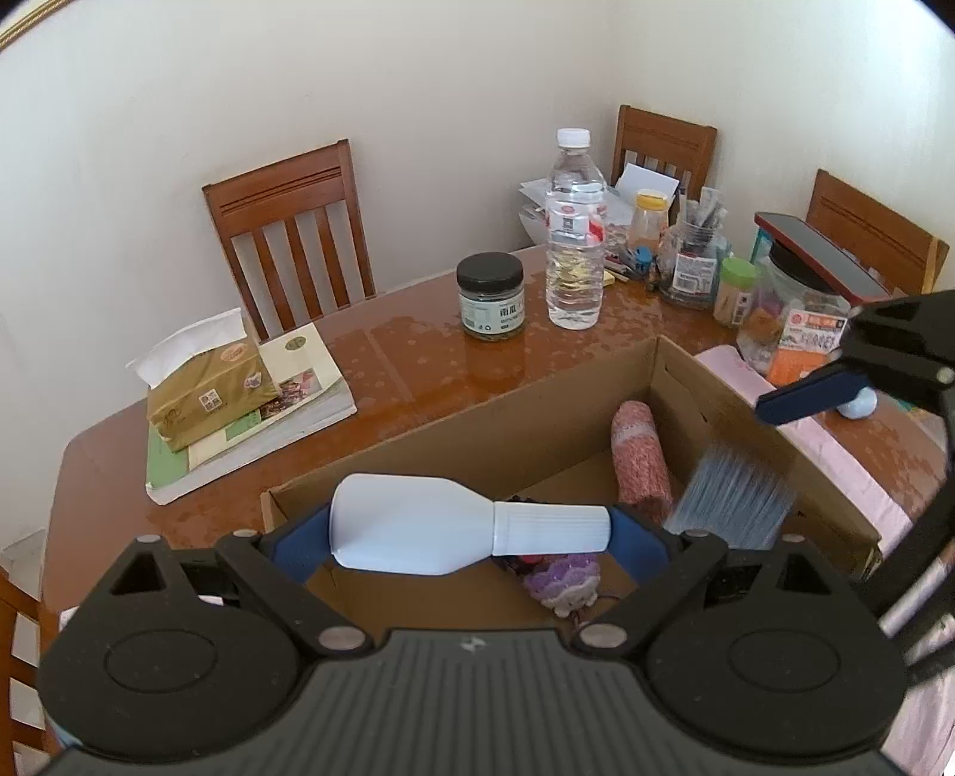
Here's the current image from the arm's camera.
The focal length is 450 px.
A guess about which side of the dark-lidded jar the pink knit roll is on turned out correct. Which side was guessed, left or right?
right
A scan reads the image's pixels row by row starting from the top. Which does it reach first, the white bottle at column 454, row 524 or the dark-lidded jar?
the dark-lidded jar
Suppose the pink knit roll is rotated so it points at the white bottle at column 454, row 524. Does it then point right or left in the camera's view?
left
